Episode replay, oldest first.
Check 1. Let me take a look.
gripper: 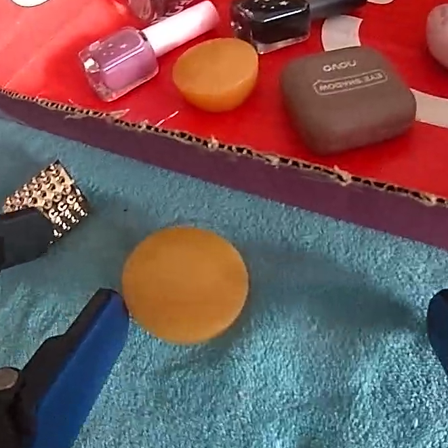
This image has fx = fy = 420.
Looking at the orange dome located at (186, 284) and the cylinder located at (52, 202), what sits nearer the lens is the orange dome.
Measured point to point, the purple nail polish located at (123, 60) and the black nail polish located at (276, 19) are 76mm apart.
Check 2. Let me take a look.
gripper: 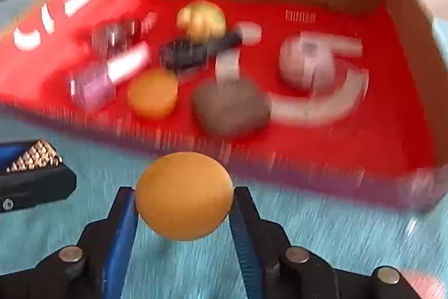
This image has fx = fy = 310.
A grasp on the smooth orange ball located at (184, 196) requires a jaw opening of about 34mm.
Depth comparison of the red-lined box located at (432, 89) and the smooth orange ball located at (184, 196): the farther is the red-lined box.
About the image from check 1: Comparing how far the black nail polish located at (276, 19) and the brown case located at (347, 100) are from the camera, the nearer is the brown case.
